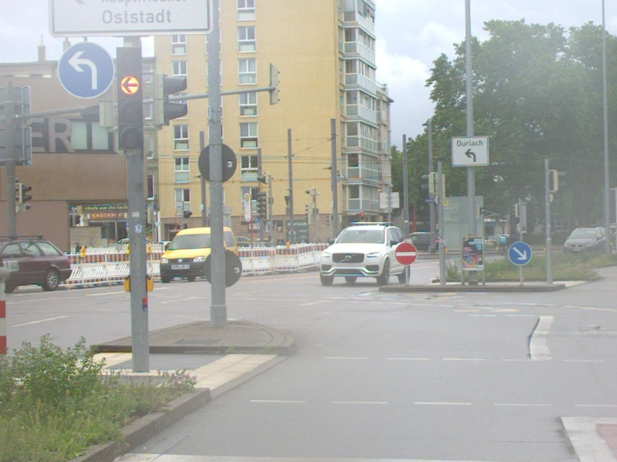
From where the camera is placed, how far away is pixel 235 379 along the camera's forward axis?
61.5 feet

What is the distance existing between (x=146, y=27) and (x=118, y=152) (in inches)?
2088

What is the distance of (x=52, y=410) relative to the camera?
12680mm

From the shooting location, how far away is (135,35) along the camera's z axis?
767 inches

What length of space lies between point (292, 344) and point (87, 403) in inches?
396

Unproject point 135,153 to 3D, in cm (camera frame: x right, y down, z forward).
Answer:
(-679, -300, 7257)

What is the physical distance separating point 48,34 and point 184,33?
1.41 meters

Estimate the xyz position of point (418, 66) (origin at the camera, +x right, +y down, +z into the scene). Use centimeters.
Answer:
(283, -421, 4745)

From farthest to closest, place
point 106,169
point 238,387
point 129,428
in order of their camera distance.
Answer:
point 106,169, point 238,387, point 129,428

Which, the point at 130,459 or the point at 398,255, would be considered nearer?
the point at 130,459

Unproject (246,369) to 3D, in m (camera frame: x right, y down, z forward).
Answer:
(-0.67, 1.50, 20.10)

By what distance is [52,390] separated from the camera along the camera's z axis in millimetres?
12898

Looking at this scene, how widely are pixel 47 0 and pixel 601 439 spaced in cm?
850

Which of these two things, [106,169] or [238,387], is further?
[106,169]

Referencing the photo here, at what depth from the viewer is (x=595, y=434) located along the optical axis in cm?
1406

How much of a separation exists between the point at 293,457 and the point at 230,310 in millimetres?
14979

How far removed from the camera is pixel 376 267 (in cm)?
5376

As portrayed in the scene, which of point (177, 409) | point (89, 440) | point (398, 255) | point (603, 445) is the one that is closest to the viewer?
point (89, 440)

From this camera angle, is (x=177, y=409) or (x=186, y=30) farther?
(x=186, y=30)

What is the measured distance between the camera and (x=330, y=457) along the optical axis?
41.1 ft

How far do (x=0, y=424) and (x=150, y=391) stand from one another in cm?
324

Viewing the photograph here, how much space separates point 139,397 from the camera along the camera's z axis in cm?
1436

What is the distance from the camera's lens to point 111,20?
19.4 meters
